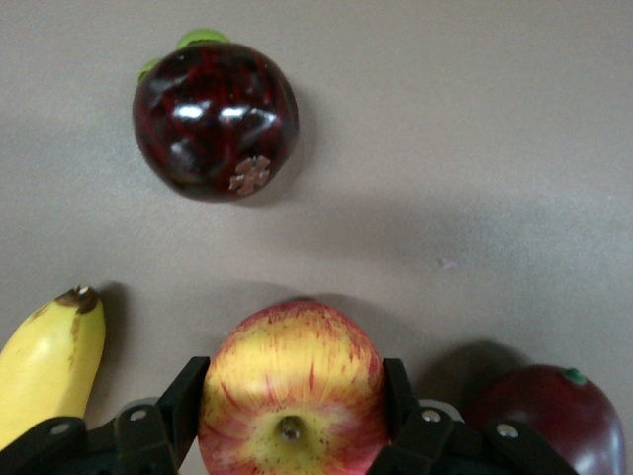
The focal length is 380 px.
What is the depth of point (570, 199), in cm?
18.1
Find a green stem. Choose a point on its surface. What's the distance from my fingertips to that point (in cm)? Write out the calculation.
Where the fingertips would meet: pixel (295, 386), depth: about 16.4 cm
Green stem: pixel (203, 37), depth: about 13.8 cm
Ahead = object depth - fingertip depth = 13.8 - 16.4 = -2.6 cm
Right of the fingertips: about -3.2 cm
Down from the fingertips: about -13.7 cm
Total distance = sqrt(ahead^2 + right^2 + down^2) = sqrt((-2.6)^2 + (-3.2)^2 + (-13.7)^2) = 14.3 cm
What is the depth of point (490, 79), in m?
0.175
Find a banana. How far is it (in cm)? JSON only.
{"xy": [46, 374], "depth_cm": 15.6}
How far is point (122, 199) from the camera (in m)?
0.180
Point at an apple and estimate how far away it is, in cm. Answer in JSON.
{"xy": [291, 389], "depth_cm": 12.1}
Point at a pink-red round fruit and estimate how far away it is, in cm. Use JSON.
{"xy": [554, 418], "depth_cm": 14.4}
